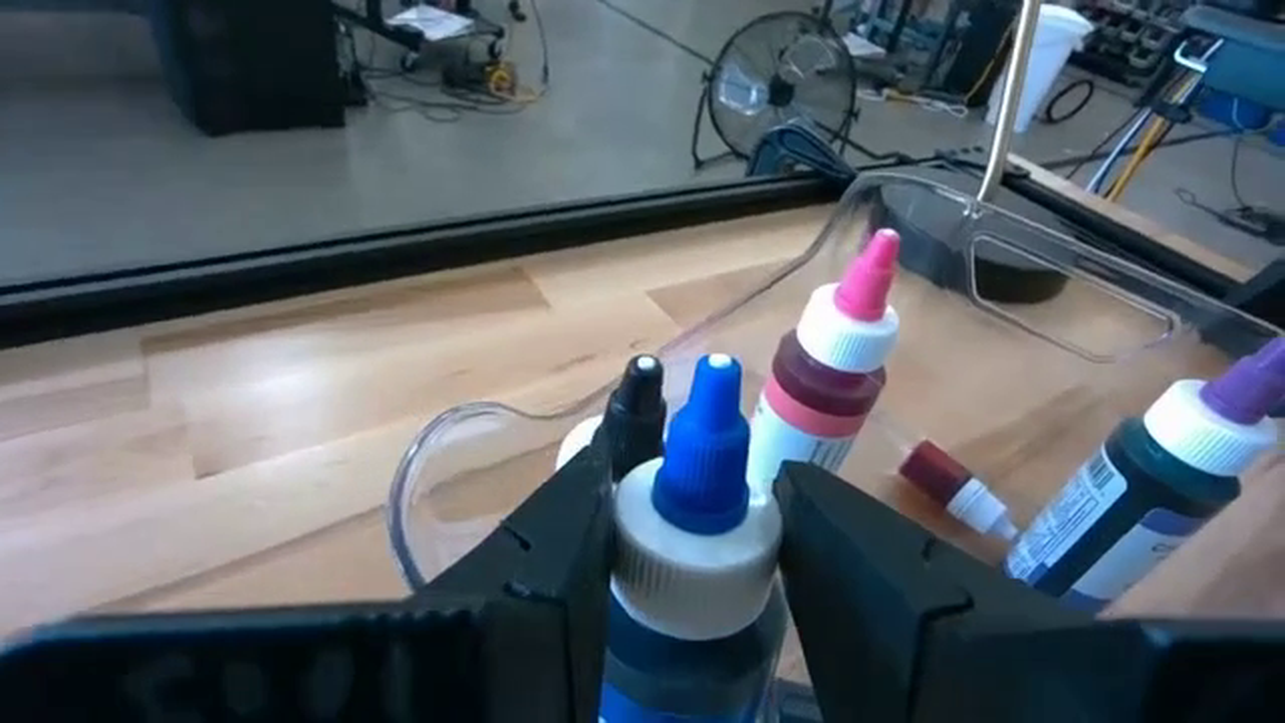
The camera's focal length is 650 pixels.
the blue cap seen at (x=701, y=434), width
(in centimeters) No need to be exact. My estimate is 1 centimetre.
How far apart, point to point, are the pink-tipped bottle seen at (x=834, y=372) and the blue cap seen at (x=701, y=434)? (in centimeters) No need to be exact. My estimate is 12 centimetres.
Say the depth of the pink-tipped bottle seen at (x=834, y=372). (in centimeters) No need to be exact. It's 20 centimetres away.
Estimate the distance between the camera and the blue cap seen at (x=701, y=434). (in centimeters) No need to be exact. I'd estimate 9 centimetres.
